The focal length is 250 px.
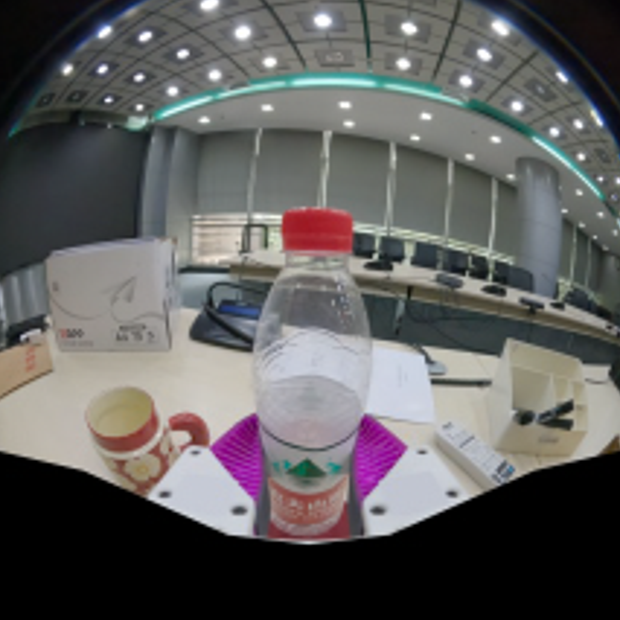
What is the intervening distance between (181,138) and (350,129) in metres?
3.254

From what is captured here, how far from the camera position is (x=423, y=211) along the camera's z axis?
15.187 feet

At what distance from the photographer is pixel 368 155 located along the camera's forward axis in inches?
170.74

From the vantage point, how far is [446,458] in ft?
0.827

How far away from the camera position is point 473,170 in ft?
13.648

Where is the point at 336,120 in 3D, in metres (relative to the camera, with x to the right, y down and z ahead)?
(0.457, -3.321, 3.516)

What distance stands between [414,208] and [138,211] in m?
5.289

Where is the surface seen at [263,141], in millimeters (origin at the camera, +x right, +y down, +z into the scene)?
(-948, -3447, 4285)

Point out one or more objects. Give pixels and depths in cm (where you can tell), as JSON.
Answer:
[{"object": "white container", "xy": [542, 406]}, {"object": "clear plastic water bottle", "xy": [312, 353]}, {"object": "red handle", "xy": [193, 429], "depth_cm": 21.8}, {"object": "white box", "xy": [109, 292], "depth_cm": 37.1}, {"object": "long pale table", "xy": [56, 411]}]

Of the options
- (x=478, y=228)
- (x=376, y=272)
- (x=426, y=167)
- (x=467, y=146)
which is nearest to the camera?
(x=376, y=272)

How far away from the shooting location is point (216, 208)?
4743 mm

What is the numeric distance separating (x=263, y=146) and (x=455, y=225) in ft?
14.336

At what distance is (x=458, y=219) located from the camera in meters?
4.598

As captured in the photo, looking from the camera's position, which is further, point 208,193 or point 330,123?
point 208,193

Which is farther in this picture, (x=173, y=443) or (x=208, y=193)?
(x=208, y=193)

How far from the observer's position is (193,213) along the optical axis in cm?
467.1

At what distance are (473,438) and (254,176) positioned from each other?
5.332 meters

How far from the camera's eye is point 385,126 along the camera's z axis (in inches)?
134.65
